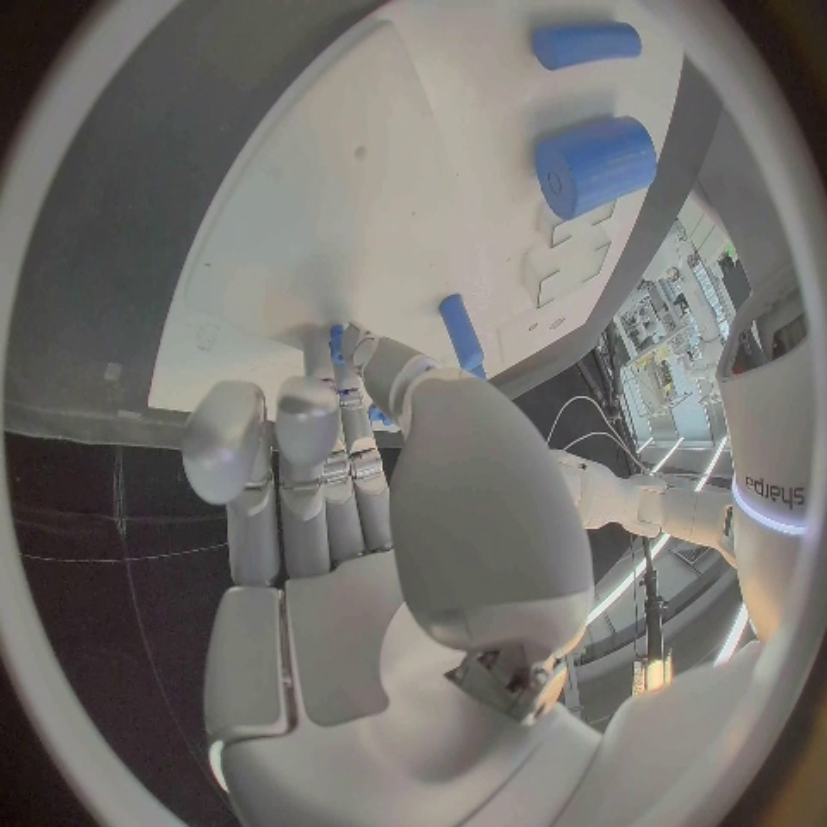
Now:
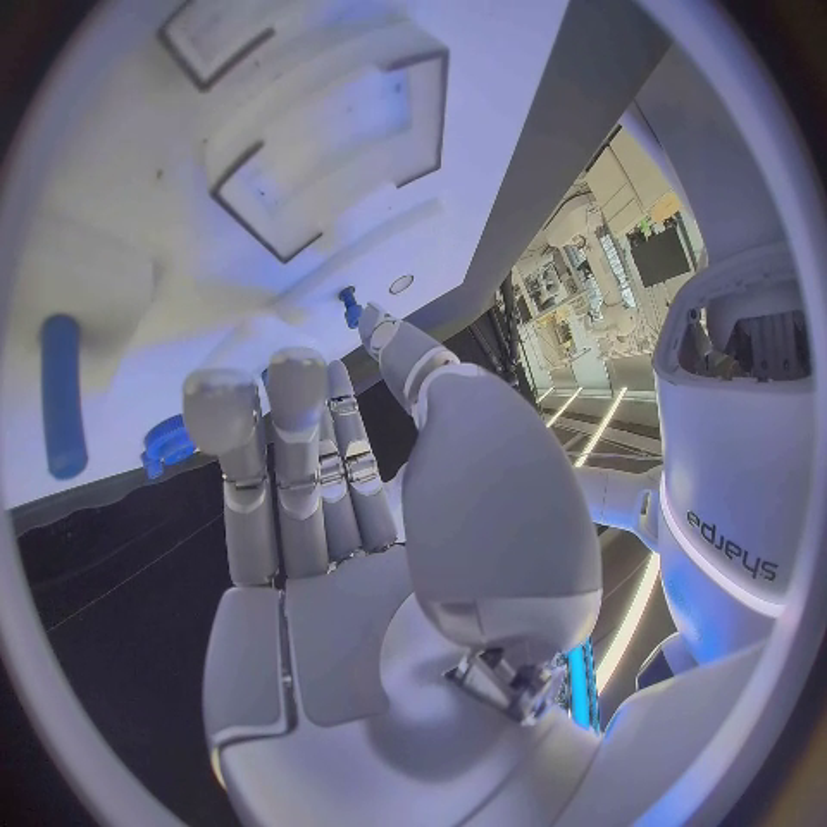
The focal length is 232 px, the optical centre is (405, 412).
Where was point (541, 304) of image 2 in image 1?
[640, 343]
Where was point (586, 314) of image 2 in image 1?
[685, 353]
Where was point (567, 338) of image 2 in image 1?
[667, 381]
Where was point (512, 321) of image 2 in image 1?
[615, 358]
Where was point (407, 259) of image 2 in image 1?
[562, 308]
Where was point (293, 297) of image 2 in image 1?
[510, 323]
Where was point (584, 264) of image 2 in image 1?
[681, 297]
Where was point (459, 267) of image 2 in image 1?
[584, 313]
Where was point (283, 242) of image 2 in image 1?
[541, 298]
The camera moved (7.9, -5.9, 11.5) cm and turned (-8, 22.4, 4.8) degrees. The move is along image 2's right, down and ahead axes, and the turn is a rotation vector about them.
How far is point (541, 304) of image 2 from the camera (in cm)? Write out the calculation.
In image 1: (640, 343)
Lens distortion: too large to triangulate
Estimated depth: about 297.0 cm
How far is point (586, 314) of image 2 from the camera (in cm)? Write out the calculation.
In image 1: (685, 353)
Lens distortion: too large to triangulate
Estimated depth: about 257.3 cm
